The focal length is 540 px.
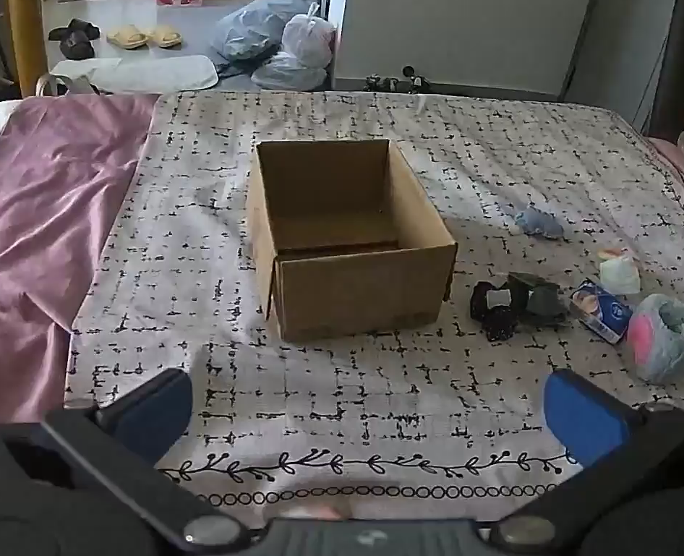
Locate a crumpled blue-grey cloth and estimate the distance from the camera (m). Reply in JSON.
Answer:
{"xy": [536, 220], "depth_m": 0.645}

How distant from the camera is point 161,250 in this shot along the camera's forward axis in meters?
0.56

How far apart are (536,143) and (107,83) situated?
1581 millimetres

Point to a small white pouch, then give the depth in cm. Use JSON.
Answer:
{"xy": [621, 271], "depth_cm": 54.3}

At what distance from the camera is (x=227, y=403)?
432mm

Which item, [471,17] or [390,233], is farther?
[471,17]

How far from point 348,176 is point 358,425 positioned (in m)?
0.28

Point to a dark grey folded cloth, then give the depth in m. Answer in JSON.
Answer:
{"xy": [539, 302], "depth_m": 0.519}

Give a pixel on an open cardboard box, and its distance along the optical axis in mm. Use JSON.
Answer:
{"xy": [352, 235], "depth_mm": 599}

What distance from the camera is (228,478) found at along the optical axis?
38.9 cm

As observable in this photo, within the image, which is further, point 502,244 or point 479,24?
point 479,24

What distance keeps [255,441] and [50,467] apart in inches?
13.72

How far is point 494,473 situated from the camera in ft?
1.34

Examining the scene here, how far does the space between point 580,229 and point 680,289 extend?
0.16 m

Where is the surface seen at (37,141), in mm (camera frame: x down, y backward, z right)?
(-198, -702, -463)

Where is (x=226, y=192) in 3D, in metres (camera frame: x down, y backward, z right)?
(-0.105, -0.658, -0.145)

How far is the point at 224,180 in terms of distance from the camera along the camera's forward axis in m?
0.68

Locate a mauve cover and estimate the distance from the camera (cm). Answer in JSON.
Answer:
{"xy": [7, 223], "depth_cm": 57.4}

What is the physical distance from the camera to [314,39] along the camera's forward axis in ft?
5.62

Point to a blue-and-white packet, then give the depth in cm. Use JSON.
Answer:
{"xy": [599, 310], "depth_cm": 52.6}

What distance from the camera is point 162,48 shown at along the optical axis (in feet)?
6.64

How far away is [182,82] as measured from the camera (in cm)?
178.3

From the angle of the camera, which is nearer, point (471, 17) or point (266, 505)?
point (266, 505)
